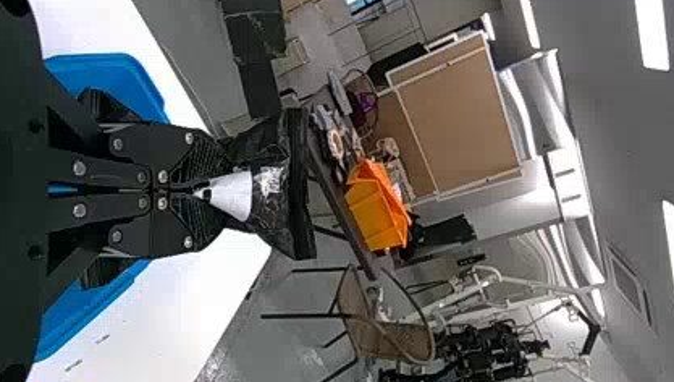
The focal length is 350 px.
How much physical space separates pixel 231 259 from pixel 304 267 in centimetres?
192.6

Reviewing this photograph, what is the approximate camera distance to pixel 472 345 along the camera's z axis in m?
2.68

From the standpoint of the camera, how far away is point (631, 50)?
2833mm

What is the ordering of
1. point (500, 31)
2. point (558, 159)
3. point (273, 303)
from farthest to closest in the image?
point (500, 31) → point (558, 159) → point (273, 303)

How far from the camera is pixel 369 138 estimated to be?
3.57 meters

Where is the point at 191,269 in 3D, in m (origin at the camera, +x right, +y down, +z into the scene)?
(-0.227, 0.123, 0.550)

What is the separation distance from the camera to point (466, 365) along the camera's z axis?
2719 mm

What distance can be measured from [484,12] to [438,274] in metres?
3.95

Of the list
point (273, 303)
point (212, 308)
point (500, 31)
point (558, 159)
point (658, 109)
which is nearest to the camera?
point (212, 308)

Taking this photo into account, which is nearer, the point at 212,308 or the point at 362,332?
the point at 212,308

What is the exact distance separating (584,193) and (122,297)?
16.425 ft

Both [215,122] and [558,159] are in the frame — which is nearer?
[215,122]

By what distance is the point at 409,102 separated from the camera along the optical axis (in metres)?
3.37

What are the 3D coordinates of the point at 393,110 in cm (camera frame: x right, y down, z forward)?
(55.5, -78.6, 343.3)

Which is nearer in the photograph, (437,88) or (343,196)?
(343,196)

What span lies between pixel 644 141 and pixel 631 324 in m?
2.69

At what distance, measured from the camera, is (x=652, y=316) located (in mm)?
3836

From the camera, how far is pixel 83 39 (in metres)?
0.51

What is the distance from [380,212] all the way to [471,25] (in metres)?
5.00

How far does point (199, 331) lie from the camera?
52.5 centimetres

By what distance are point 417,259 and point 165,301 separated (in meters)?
4.88

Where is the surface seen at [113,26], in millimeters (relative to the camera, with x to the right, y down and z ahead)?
(-361, -266, 565)

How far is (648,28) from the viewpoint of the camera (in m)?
2.33
